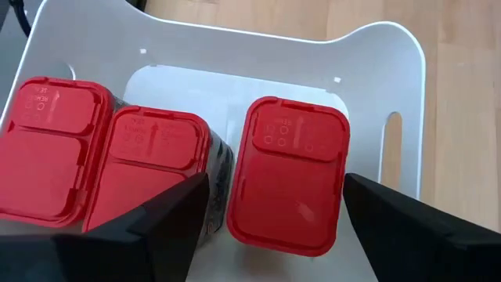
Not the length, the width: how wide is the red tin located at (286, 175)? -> 4.5 cm
